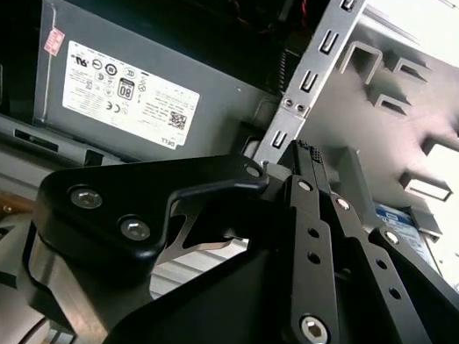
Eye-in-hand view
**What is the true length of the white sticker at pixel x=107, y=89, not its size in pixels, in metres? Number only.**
0.077

